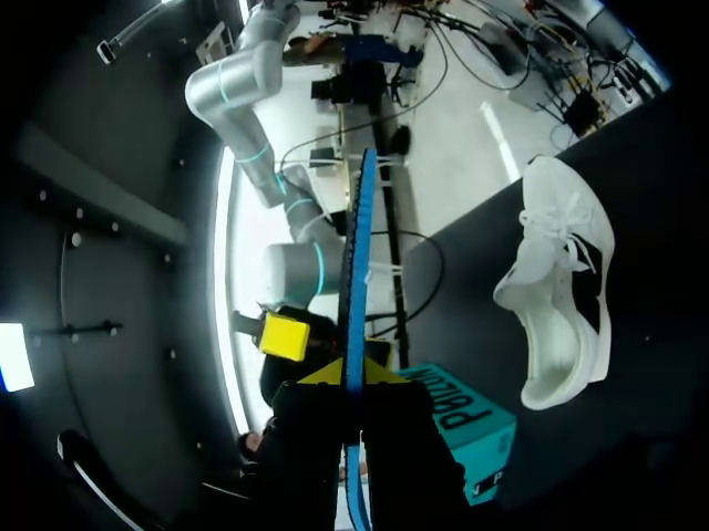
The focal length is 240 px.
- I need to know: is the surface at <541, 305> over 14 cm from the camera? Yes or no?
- yes
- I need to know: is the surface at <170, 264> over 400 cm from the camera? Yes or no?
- no
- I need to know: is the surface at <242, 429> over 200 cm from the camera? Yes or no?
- yes
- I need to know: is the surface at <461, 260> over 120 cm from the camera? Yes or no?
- no
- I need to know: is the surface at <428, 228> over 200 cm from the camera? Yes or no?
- yes
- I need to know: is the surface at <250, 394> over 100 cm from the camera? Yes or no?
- yes
